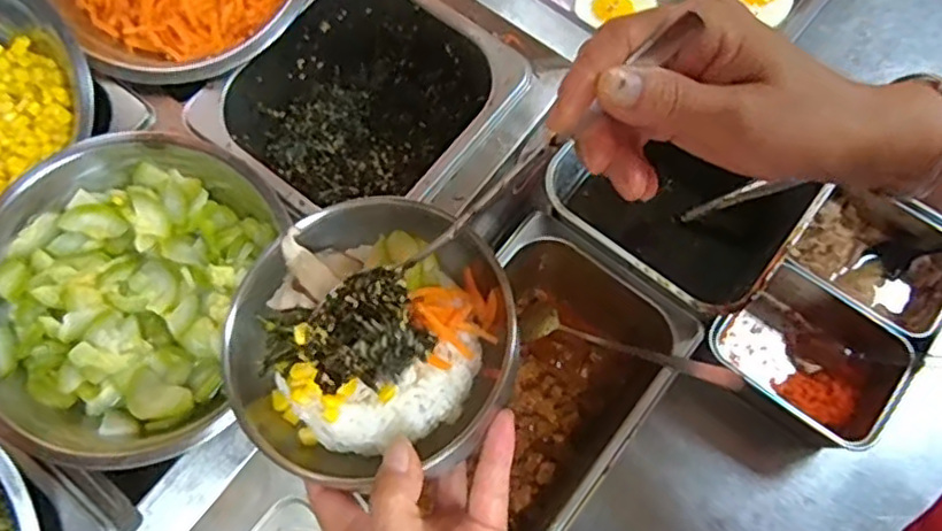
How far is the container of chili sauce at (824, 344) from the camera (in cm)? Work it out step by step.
Edge pixels: (713, 321), (883, 428)
Physical size ≈ 16.5 cm
Size in the image = √((883 − 713)² + (428 − 321)²) = 201 px
Focal length ≈ 710 px
Distance = focal length × physical size / size in the image = 710 × 16.5 / 201 = 58.3 cm
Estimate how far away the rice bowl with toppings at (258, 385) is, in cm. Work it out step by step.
Edge pixels: (365, 197), (365, 491)
Physical size ≈ 13.8 cm
Size in the image = 491 − 197 = 294 px
Distance = focal length × physical size / size in the image = 710 × 13.8 / 294 = 33.3 cm
